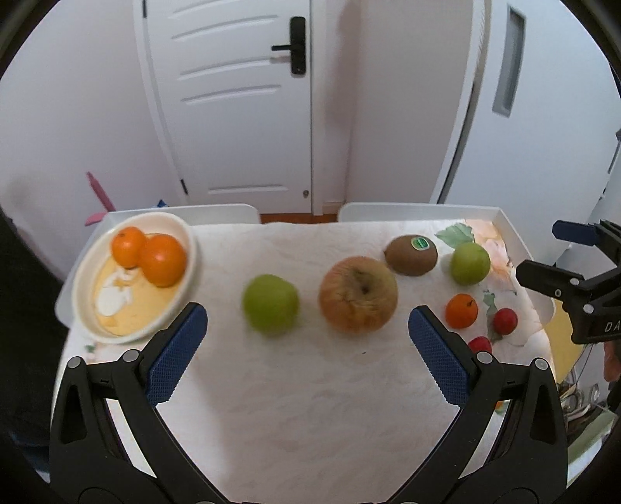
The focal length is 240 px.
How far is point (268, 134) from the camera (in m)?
1.067
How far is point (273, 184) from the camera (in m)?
1.288
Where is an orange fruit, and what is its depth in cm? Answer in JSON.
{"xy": [162, 259], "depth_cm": 22.0}
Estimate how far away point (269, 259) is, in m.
0.279
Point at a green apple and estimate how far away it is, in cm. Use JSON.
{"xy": [270, 300], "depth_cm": 19.3}
